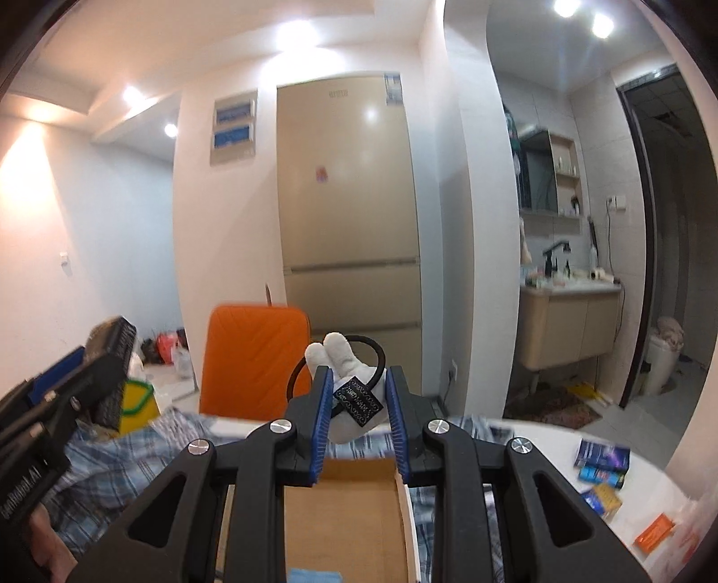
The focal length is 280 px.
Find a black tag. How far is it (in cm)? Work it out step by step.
Position in the image: (347, 385)
Edges: (347, 411), (369, 390)
Apparent size = sqrt((369 - 347)^2 + (411 - 390)^2) = 30 px
True size ≈ 1.3 cm
Depth = focal length * true size / apparent size = 280 * 1.3 / 30 = 12.1 cm
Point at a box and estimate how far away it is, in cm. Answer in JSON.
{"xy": [340, 516], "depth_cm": 25.5}
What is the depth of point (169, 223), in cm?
273.9
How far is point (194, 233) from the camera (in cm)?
147.7
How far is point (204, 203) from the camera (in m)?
1.440
